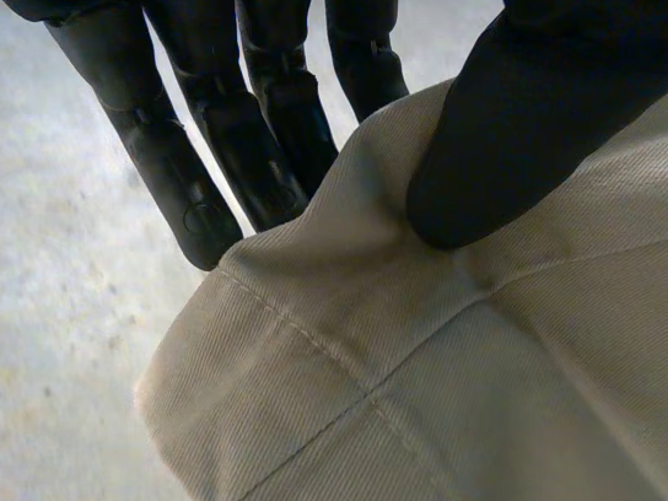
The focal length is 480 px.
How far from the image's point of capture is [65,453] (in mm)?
622

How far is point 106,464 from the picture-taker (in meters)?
0.624

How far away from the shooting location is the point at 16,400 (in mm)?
639

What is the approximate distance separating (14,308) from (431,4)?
102.5 centimetres

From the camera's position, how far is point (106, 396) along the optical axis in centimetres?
65.5

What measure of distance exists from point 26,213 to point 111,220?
12.2 centimetres

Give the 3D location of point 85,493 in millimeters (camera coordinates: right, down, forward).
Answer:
(-314, 307, 605)

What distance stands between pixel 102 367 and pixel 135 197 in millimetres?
269

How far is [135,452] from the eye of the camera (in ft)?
2.082

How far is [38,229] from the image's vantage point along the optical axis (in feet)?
2.374

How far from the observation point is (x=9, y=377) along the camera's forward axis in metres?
0.651

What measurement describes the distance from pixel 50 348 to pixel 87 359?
0.183ft

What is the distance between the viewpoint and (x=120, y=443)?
637mm

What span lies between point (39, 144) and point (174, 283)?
0.328 meters

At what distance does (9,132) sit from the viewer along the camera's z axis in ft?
2.561

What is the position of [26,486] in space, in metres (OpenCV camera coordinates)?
(-0.383, 0.295, 0.597)

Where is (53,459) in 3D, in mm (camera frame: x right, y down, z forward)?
(-360, 269, 616)

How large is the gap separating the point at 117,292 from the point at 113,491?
26.6cm
